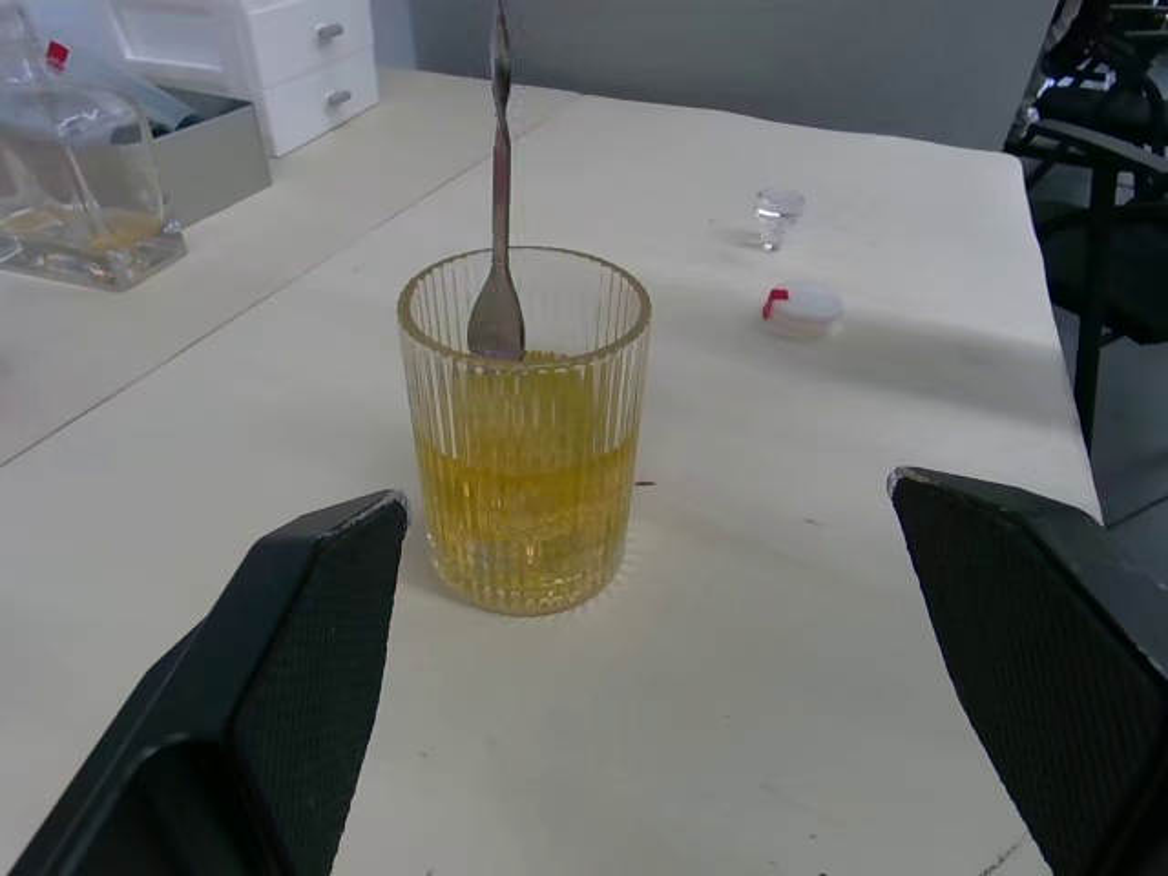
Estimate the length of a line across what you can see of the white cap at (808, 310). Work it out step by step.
True size ≈ 4.1 cm
Opposite edges: (763, 310), (844, 310)
Size in the image = 844 - 763 = 81 px
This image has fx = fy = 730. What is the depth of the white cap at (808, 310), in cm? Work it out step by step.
Depth = focal length * true size / size in the image = 730 * 4.1 / 81 = 37.0 cm
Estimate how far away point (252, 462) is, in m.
0.28
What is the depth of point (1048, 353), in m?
0.36
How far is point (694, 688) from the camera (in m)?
0.21
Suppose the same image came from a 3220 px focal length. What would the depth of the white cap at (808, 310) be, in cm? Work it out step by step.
Depth = focal length * true size / size in the image = 3220 * 4.1 / 81 = 163.0 cm
